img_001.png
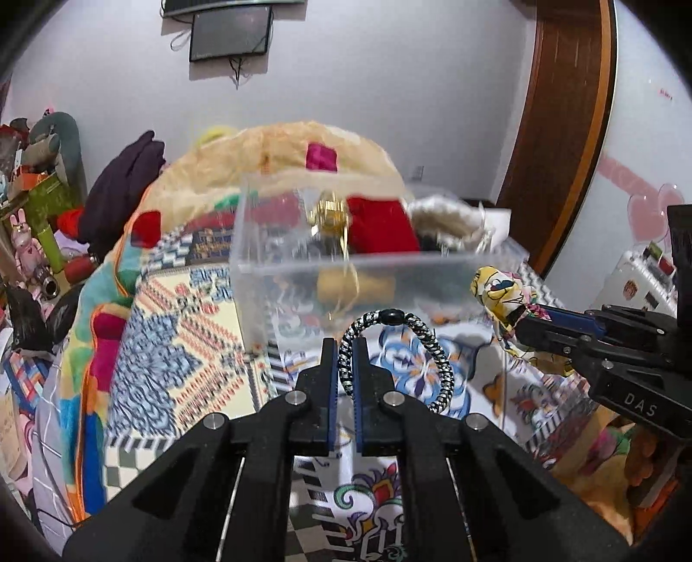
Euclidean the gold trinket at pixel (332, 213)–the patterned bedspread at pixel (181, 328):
150 mm.
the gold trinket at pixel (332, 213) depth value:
196 mm.
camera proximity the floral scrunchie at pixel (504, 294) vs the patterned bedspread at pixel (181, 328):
The floral scrunchie.
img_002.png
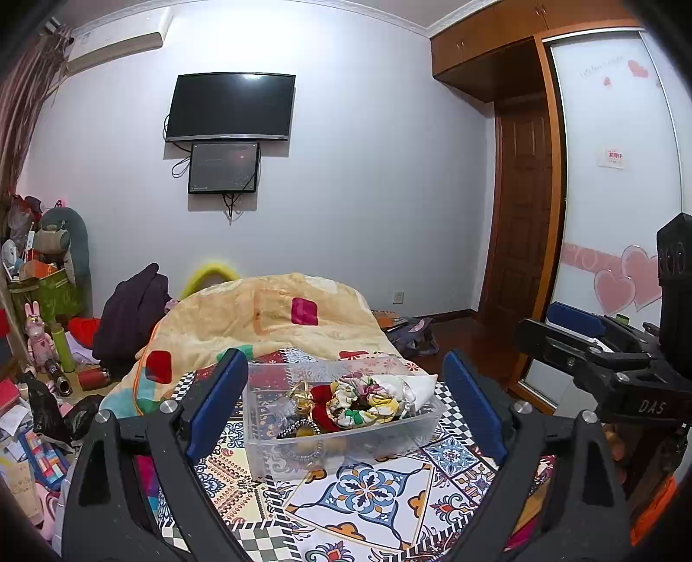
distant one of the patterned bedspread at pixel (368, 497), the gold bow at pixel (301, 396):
The gold bow.
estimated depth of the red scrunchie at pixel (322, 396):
308 mm.
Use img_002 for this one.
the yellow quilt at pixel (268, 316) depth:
734 mm.
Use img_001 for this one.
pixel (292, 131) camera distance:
617 mm.
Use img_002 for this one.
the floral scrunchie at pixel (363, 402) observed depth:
301 mm.
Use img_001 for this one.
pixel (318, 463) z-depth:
123 mm.
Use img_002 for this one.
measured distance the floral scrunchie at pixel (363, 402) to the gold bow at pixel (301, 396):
77 mm.
